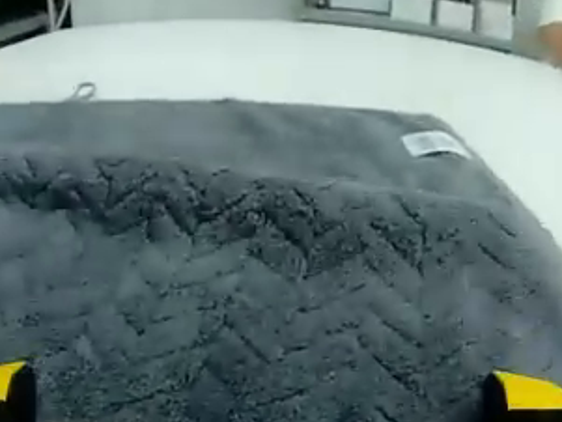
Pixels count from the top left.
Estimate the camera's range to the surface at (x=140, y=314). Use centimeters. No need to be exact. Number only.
13
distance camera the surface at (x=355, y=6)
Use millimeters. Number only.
2049
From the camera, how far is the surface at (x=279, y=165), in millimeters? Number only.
232
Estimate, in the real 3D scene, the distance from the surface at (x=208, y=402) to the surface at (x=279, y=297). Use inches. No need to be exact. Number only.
2
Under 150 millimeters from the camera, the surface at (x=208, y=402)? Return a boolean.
true
